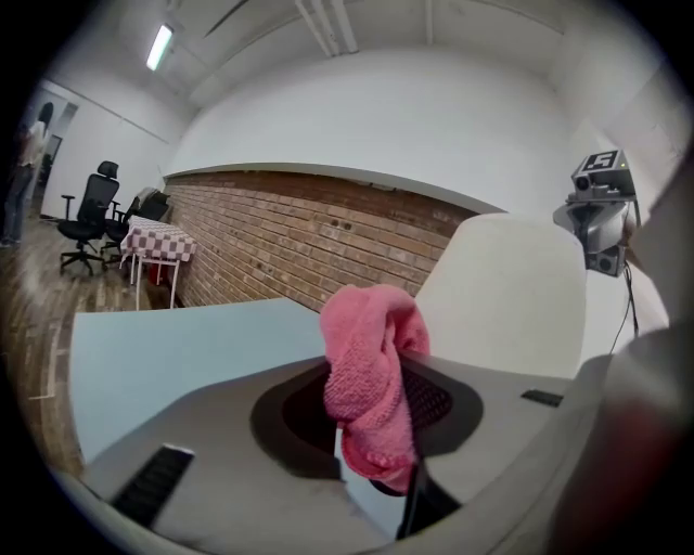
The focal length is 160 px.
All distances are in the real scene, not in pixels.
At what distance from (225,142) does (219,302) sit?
1.363 m

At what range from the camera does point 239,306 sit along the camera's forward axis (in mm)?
515

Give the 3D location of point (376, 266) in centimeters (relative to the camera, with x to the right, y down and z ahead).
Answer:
(9.1, -3.0, 71.2)

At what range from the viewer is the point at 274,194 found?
2.935ft

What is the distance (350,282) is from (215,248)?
3.703ft

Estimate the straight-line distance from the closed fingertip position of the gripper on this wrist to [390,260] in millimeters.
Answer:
616

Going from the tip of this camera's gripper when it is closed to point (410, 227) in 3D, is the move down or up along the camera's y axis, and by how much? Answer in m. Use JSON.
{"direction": "up", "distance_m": 0.256}

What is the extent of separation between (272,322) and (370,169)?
700mm

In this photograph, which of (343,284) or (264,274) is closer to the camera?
(343,284)

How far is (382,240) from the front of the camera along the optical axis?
2.344ft

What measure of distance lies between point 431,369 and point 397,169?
0.698 meters

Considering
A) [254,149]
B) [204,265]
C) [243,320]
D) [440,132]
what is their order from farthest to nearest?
[204,265] → [254,149] → [440,132] → [243,320]

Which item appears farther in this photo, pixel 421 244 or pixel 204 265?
pixel 204 265

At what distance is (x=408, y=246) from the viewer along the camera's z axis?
0.684 m

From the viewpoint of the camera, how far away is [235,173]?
3.400ft

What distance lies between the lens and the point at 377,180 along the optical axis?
660mm

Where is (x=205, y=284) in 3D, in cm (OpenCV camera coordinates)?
(-121.4, 9.4, 104.1)

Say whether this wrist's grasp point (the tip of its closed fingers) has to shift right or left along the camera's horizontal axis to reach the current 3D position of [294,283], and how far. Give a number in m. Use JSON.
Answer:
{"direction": "left", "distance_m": 0.327}

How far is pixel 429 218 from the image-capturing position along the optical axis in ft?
2.189

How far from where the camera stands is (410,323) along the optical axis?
0.354 ft

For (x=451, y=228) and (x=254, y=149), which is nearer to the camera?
(x=451, y=228)

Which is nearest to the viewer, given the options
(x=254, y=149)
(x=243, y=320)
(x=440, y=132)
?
(x=243, y=320)

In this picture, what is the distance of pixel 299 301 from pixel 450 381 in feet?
2.661

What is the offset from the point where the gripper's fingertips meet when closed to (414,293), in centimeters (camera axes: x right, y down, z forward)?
(23.9, 3.2, 55.3)

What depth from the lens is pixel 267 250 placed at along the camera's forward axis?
34.48 inches

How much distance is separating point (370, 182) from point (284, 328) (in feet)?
2.428

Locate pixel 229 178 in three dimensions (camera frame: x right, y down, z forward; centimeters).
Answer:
(-106.9, -80.1, 105.8)
